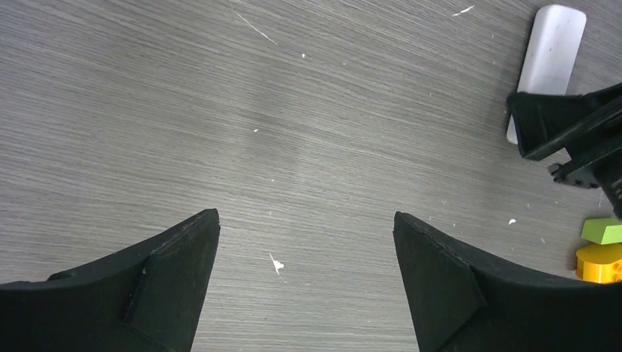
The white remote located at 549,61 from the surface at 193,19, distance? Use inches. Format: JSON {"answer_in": 13.0}
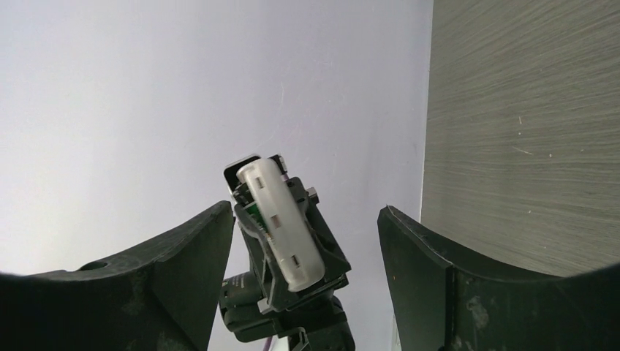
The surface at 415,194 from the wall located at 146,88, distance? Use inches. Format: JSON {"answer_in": 24.3}
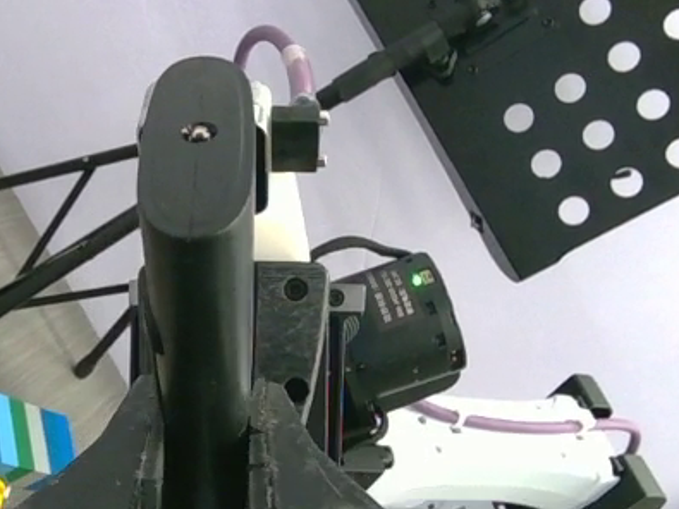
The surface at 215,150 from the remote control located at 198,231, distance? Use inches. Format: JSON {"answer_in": 0.5}
